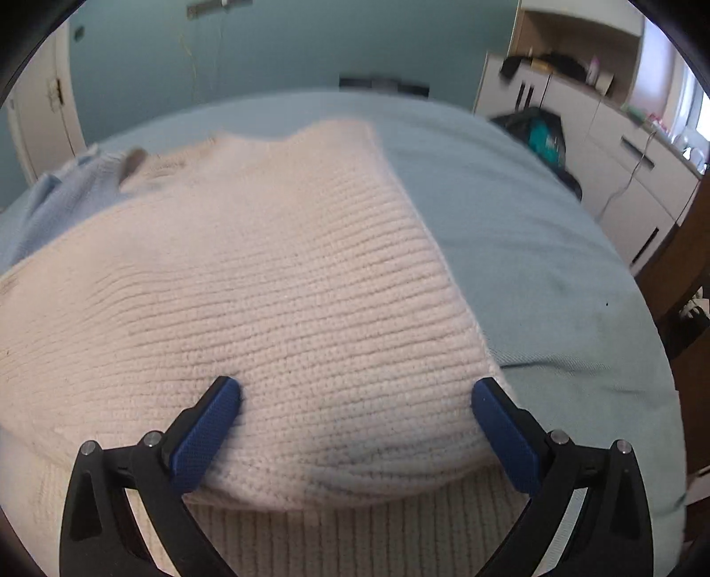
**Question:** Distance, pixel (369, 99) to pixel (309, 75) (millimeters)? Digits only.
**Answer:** 916

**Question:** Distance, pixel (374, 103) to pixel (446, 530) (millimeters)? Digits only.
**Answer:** 680

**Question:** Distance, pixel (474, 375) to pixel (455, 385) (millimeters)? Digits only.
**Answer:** 11

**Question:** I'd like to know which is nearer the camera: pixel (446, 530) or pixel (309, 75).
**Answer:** pixel (446, 530)

